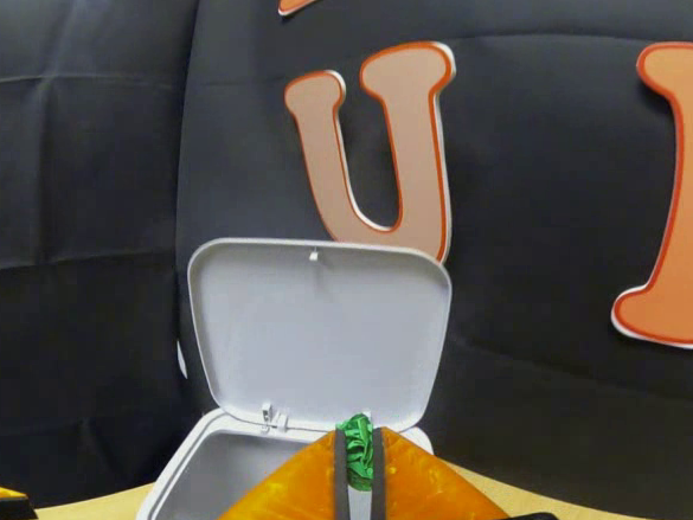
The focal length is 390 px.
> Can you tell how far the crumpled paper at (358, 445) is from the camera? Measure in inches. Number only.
5.0
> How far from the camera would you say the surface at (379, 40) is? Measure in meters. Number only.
0.399
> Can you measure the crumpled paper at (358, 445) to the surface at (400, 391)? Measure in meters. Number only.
0.173
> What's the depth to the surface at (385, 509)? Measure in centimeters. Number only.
8.1
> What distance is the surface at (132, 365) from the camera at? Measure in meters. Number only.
0.596
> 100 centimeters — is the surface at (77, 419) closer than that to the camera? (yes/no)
yes
